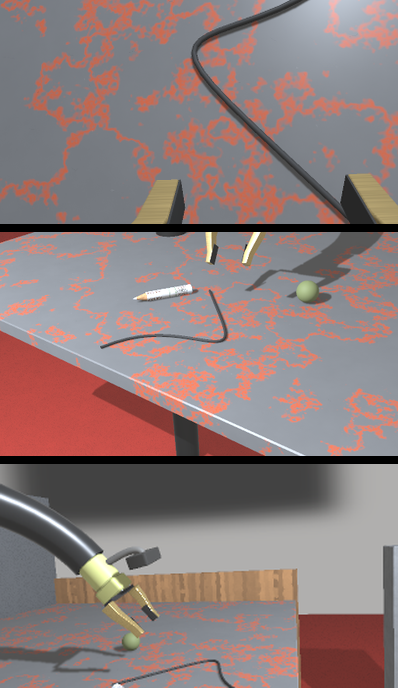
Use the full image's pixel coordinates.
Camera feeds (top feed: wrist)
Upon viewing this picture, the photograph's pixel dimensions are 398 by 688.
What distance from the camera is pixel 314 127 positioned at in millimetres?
193

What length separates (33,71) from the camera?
0.281 meters

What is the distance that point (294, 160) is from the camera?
18.9cm

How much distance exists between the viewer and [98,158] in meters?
0.241

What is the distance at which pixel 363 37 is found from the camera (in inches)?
7.72

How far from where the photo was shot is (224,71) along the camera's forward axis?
224mm

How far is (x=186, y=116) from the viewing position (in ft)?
0.741

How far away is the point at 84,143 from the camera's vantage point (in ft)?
0.814
